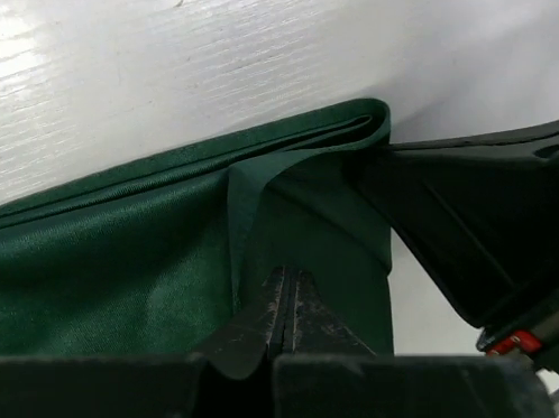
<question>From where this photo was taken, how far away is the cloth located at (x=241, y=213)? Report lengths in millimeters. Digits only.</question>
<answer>166</answer>
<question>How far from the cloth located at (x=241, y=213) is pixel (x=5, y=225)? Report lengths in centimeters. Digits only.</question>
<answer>7.8</answer>
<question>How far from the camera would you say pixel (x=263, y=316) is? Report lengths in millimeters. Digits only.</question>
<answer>98</answer>
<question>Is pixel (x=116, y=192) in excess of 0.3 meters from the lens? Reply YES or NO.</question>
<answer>NO</answer>
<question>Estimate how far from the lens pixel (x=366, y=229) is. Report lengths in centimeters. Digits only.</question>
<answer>19.6</answer>
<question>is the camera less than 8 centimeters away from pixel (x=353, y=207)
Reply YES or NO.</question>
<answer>NO</answer>
